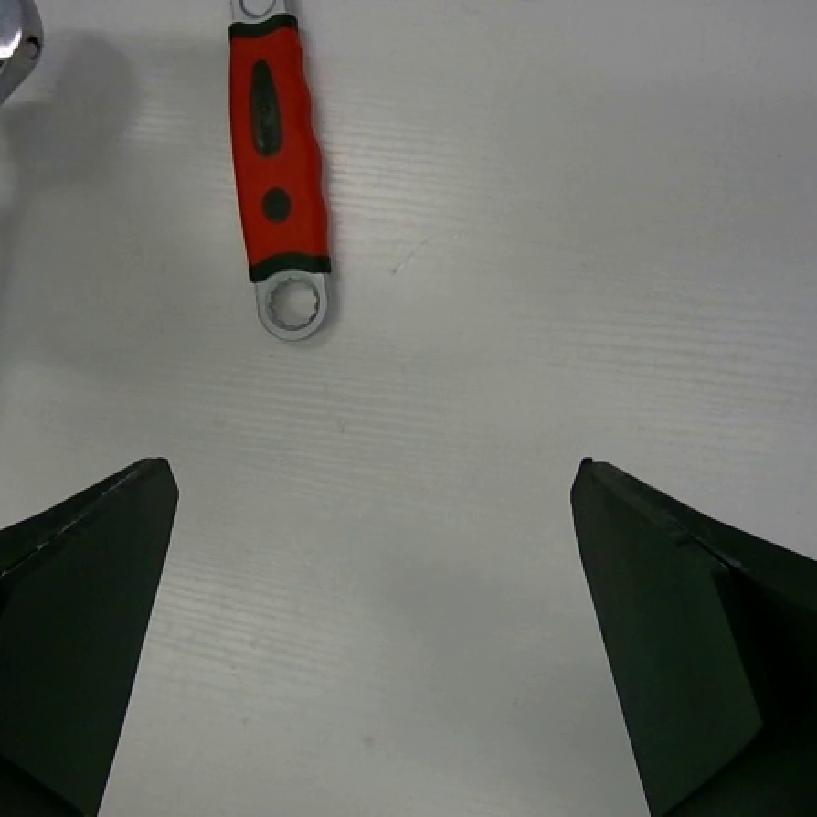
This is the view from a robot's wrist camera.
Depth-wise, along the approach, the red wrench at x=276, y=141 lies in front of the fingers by 177 millimeters.
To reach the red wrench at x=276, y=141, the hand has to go left.
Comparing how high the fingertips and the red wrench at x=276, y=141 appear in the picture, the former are lower.
